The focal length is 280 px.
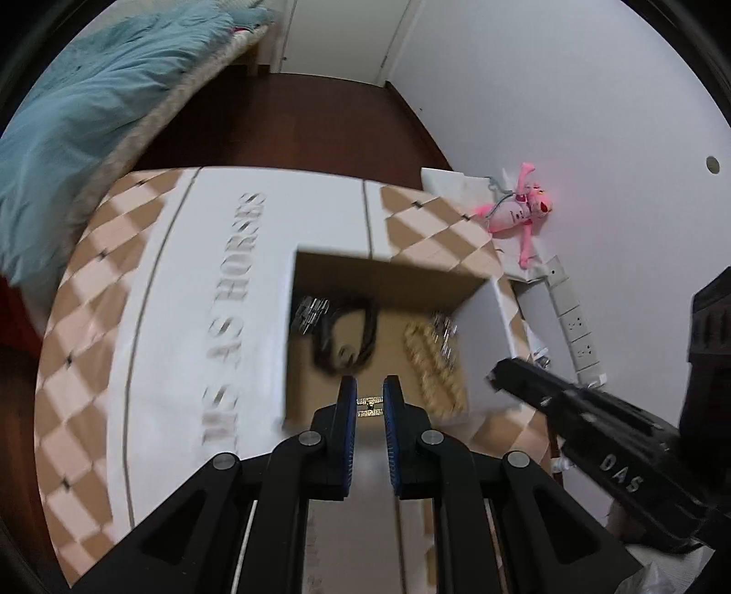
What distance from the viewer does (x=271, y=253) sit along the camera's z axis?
0.865 ft

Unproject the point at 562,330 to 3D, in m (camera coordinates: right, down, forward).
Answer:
(0.596, 0.059, 0.706)

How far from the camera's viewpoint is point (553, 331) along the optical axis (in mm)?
741

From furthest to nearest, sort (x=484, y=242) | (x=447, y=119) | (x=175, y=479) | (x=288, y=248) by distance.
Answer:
(x=447, y=119), (x=484, y=242), (x=288, y=248), (x=175, y=479)

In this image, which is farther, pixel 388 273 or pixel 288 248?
pixel 288 248

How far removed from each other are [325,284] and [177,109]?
0.660 meters

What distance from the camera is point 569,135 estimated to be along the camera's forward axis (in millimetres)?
570

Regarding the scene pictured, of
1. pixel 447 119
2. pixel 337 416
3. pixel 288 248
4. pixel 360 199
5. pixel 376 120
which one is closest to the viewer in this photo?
pixel 337 416

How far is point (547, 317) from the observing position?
0.765 metres

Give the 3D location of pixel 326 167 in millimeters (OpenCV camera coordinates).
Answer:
(-168, -593, 1049)

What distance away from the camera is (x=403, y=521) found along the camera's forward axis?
185 mm

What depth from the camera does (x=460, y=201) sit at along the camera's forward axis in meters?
0.859

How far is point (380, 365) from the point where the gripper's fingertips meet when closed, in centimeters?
11.5

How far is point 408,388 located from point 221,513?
0.683 feet

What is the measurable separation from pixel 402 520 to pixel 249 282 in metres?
0.251

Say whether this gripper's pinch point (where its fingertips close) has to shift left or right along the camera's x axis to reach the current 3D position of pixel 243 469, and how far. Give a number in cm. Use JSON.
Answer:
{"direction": "left", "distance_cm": 3.7}

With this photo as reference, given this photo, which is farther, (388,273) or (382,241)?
(382,241)

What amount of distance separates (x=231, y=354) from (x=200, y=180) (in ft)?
0.765

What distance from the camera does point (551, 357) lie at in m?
0.748

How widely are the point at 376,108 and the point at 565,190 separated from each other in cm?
141.3

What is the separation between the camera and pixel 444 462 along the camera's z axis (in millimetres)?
68

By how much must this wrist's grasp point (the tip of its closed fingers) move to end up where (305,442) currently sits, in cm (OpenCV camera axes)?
(-1.9, 0.6, -5.2)

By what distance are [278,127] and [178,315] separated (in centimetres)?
130.2

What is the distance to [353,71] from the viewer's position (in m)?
1.637

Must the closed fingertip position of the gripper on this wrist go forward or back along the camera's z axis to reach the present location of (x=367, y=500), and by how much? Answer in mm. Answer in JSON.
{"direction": "forward", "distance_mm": 57}

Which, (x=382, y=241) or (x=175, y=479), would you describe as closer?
(x=175, y=479)

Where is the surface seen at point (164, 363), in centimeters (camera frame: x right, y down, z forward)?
(-16.9, 4.4, 18.5)
